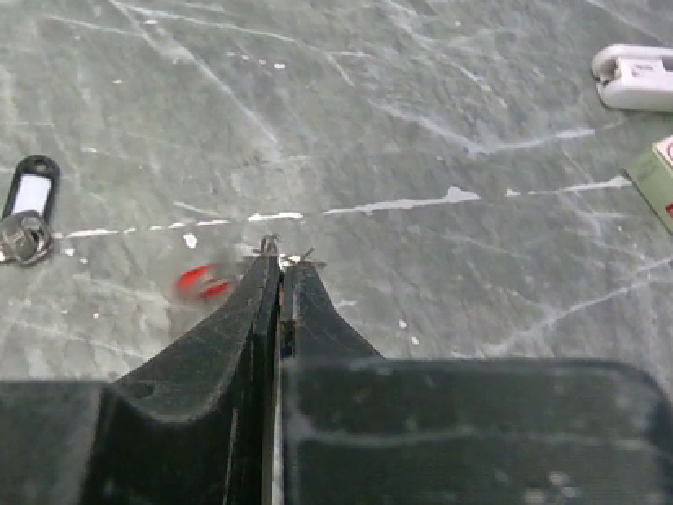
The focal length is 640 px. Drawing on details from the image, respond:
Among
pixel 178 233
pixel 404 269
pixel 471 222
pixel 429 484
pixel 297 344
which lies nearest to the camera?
pixel 429 484

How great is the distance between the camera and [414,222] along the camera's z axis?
1.236ft

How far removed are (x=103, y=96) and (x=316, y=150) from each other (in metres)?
0.13

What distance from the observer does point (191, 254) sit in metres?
0.33

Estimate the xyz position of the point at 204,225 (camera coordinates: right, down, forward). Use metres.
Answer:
(-0.071, -0.015, 0.341)

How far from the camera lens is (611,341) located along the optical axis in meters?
0.38

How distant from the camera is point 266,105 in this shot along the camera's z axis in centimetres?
37.8

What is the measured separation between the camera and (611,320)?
1.278 ft

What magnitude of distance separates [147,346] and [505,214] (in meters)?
0.22

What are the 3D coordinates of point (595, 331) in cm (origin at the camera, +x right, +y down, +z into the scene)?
(15.1, 4.5, 38.3)

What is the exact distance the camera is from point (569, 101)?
1.459 feet

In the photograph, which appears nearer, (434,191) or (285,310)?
(285,310)

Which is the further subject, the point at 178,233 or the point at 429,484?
the point at 178,233

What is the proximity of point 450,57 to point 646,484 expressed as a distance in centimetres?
42.8

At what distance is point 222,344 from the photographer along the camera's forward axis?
0.09 metres

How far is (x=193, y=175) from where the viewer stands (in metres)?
0.35

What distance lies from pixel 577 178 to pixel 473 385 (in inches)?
16.52

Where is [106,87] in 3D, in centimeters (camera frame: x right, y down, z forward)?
(-13.1, -9.4, 35.3)

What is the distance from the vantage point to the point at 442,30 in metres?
0.44

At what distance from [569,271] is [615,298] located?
1.28 inches

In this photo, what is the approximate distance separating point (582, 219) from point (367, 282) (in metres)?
0.15

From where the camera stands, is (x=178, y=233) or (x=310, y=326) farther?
(x=178, y=233)

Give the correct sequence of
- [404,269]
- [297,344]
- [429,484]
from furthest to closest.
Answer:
[404,269], [297,344], [429,484]
